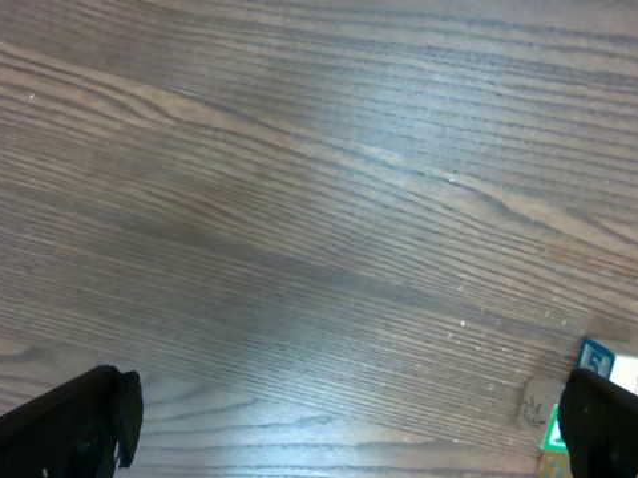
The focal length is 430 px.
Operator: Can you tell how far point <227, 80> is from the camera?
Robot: 23 centimetres
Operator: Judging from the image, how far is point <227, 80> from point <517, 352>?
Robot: 24 centimetres
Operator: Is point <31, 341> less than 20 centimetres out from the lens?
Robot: no
